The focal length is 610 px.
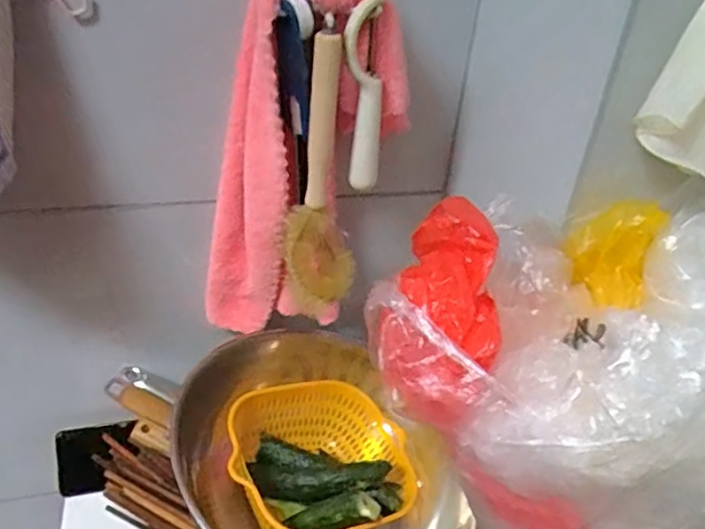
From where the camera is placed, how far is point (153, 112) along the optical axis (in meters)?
0.543

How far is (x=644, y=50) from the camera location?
393 millimetres

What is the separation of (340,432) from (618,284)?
1.167 ft

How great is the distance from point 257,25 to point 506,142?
0.324m

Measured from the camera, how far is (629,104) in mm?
412

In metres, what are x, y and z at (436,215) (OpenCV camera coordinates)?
(0.058, -0.034, 0.419)

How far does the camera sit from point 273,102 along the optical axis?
1.612 ft

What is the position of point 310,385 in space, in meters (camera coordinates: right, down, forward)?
(-0.044, 0.128, 0.643)

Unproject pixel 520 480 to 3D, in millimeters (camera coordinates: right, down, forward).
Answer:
(100, 129, 363)

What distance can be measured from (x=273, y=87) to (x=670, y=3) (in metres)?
0.281

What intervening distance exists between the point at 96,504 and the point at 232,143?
0.458m

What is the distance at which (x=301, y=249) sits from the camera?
545 millimetres

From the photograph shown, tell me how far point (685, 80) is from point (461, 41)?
24.8 centimetres

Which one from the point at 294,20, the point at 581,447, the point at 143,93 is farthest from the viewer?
the point at 143,93

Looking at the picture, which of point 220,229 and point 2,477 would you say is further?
point 2,477

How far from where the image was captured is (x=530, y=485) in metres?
0.362

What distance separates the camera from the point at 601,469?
1.097 feet

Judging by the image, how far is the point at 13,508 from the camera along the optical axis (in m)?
0.770

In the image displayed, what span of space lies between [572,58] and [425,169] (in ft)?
0.641

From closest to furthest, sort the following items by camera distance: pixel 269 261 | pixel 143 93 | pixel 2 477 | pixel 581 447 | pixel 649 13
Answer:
1. pixel 581 447
2. pixel 649 13
3. pixel 143 93
4. pixel 269 261
5. pixel 2 477

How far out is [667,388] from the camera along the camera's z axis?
0.310 metres

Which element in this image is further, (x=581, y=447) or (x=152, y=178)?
(x=152, y=178)

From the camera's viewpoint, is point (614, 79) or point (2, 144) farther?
point (2, 144)
